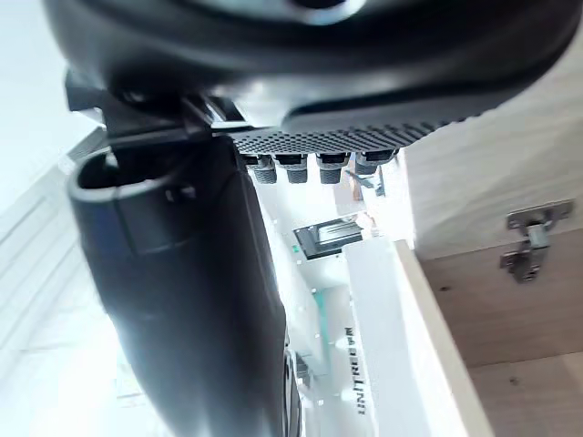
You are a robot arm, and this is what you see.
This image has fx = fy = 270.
Checking pixel (x=340, y=138) against pixel (x=468, y=199), the farther from the camera turns out to be pixel (x=468, y=199).
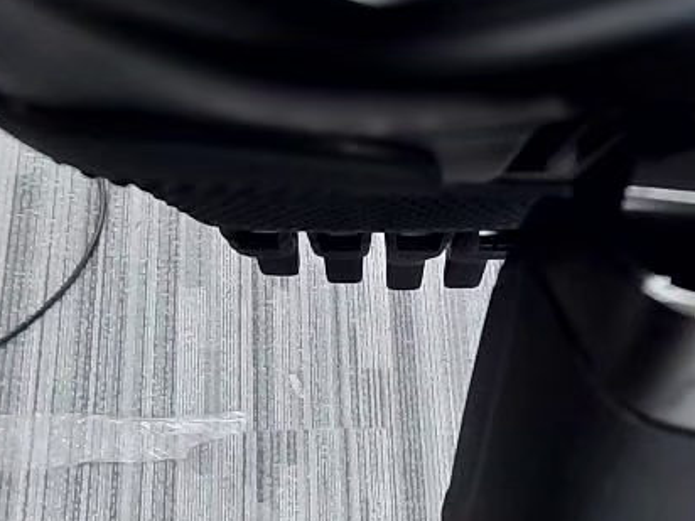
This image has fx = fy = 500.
Checking pixel (x=10, y=486) against pixel (x=210, y=68), the farther from the camera turns out to be pixel (x=10, y=486).
